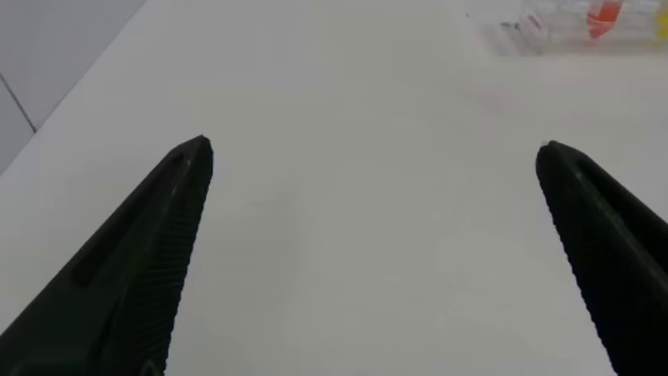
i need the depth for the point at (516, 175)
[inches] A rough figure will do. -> 13 inches
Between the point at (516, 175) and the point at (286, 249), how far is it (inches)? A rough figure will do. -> 7 inches
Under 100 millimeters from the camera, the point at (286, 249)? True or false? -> false
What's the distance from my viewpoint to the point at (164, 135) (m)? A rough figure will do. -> 0.36 meters
